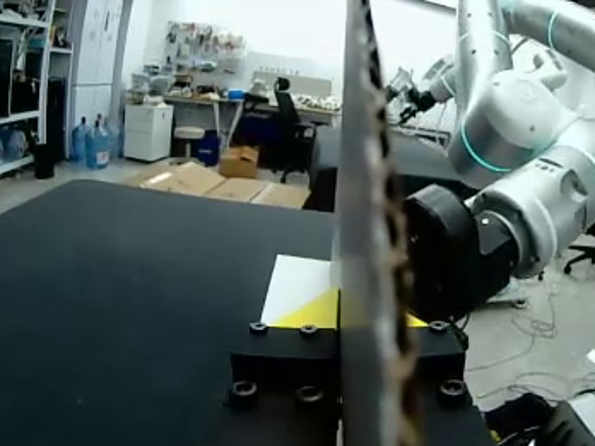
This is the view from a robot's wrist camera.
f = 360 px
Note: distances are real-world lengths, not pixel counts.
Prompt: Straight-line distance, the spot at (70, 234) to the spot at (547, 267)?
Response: about 2.87 m

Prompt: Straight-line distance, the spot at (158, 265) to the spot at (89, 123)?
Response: about 4.09 m

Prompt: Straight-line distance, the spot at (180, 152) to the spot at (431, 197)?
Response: about 4.20 m

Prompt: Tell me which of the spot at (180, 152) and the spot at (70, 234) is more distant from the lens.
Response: the spot at (180, 152)

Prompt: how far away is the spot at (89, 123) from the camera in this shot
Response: about 3.66 m

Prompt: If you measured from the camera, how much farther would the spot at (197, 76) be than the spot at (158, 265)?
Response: about 4.11 m

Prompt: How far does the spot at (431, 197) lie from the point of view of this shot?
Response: about 0.24 m

